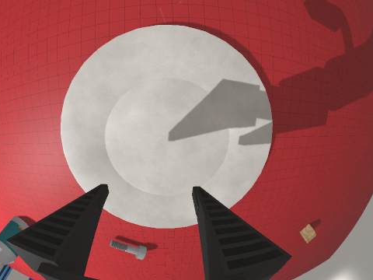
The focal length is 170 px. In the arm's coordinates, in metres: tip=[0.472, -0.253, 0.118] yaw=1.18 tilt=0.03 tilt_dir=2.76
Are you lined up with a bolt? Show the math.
Bolt: pixel (132, 250)
Going straight down, the gripper lands at: (153, 158)
Gap right in the picture ≈ -0.034 m
Gap up in the picture ≈ -0.154 m
Picture right, in the arm's axes = (cos(yaw), sin(yaw)) = (cos(1.18), sin(1.18)) = (0.381, 0.925)
Picture up, in the arm's axes = (-sin(yaw), cos(yaw)) = (-0.925, 0.381)
Move = gap right × picture right + gap up × picture up = -0.034 × (0.381, 0.925) + (-0.154) × (-0.925, 0.381) = (0.129, -0.090) m
Target = tip + move = (0.472, -0.253) + (0.129, -0.090) = (0.601, -0.343) m
Distance to move = √(0.129² + (-0.090)²) = 0.157 m
Lined up (within 0.02 m)? 0.157 ≥ 0.02, so no
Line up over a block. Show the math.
Block: pixel (308, 233)
Going straight down, the gripper lands at: (153, 158)
Gap right in the picture ≈ 0.315 m
Gap up in the picture ≈ -0.177 m
Picture right, in the arm's axes = (cos(yaw), sin(yaw)) = (cos(1.18), sin(1.18)) = (0.381, 0.925)
Picture up, in the arm's axes = (-sin(yaw), cos(yaw)) = (-0.925, 0.381)
Move = gap right × picture right + gap up × picture up = 0.315 × (0.381, 0.925) + (-0.177) × (-0.925, 0.381) = (0.284, 0.224) m
Target = tip + move = (0.472, -0.253) + (0.284, 0.224) = (0.756, -0.029) m
Distance to move = √(0.284² + 0.224²) = 0.362 m
Already lined up (within 0.02 m)? 0.362 ≥ 0.02, so no
